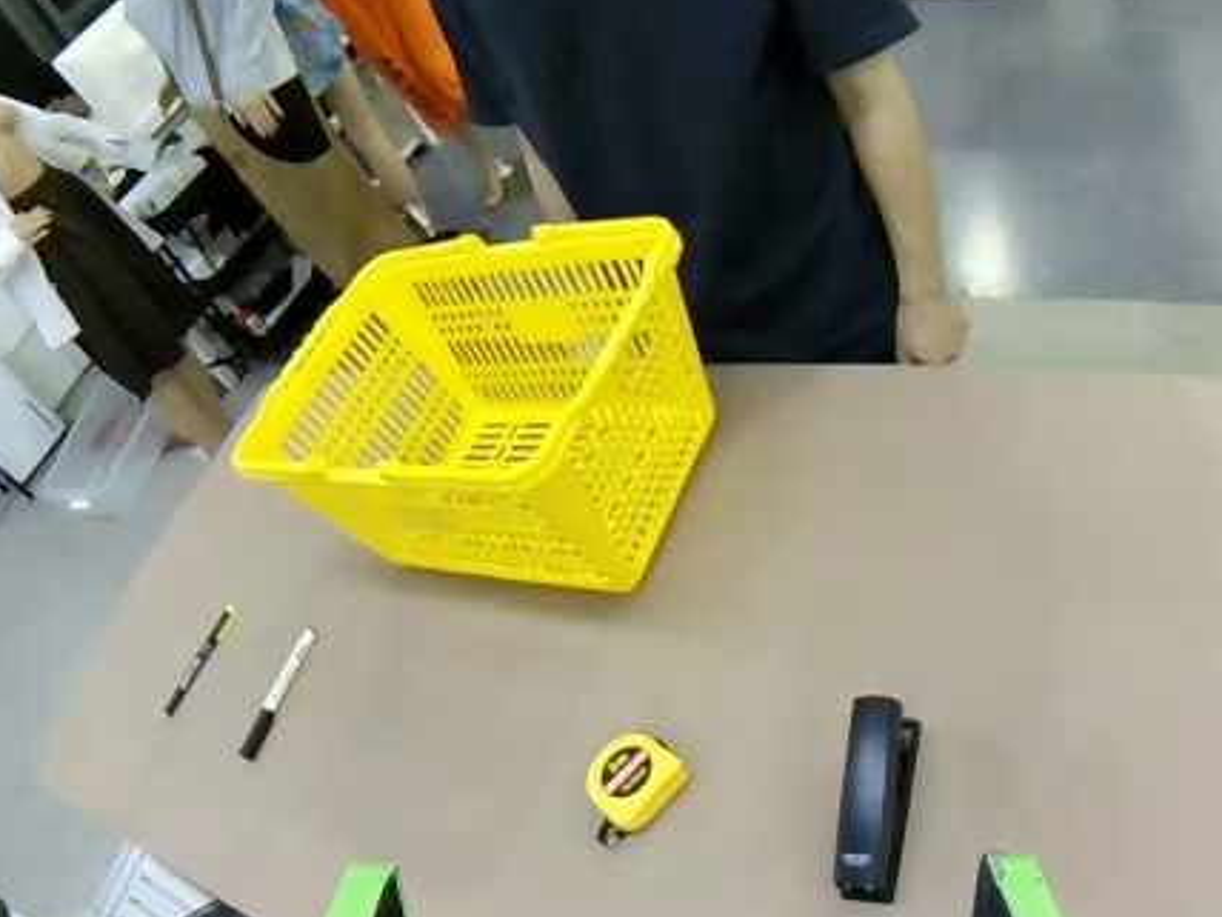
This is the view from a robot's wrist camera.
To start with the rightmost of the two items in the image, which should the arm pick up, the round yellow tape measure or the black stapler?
The black stapler
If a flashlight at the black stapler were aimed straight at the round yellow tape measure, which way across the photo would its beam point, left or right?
Left
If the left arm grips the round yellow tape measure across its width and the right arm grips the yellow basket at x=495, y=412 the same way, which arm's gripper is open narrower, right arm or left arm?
Left arm
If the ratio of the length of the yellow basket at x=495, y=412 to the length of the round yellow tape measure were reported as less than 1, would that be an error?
Yes
